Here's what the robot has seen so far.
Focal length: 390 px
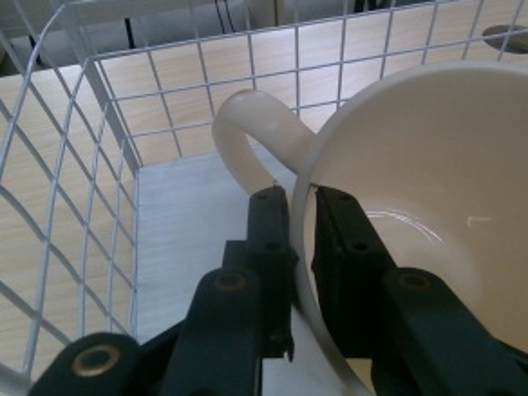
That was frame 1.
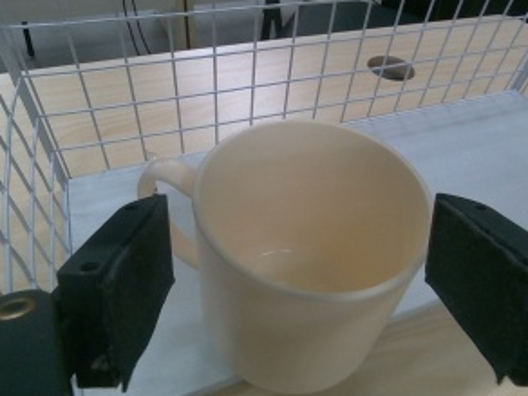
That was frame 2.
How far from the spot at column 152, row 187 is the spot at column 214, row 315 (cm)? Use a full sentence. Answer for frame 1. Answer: The spot at column 214, row 315 and the spot at column 152, row 187 are 17.7 centimeters apart.
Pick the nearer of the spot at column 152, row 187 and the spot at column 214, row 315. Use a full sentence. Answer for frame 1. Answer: Of the spot at column 152, row 187 and the spot at column 214, row 315, the shallower in depth is the spot at column 214, row 315.
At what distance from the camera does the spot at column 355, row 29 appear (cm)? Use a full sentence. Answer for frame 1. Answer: Along the camera's viewing axis, the spot at column 355, row 29 is 35.4 centimeters out.
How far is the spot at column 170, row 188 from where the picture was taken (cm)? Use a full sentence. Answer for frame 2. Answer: Along the camera's viewing axis, the spot at column 170, row 188 is 25.4 centimeters out.
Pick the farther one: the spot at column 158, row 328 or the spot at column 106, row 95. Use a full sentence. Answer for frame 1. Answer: Of the spot at column 158, row 328 and the spot at column 106, row 95, the one with the larger depth is the spot at column 106, row 95.
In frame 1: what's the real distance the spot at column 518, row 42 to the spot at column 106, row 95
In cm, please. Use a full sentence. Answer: Measured point to point, the spot at column 518, row 42 and the spot at column 106, row 95 are 32.1 centimeters apart.
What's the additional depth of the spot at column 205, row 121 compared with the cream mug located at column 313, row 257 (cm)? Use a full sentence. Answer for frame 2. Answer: With the cream mug located at column 313, row 257 set to zero depth, the spot at column 205, row 121 sits at 12.4 centimeters.
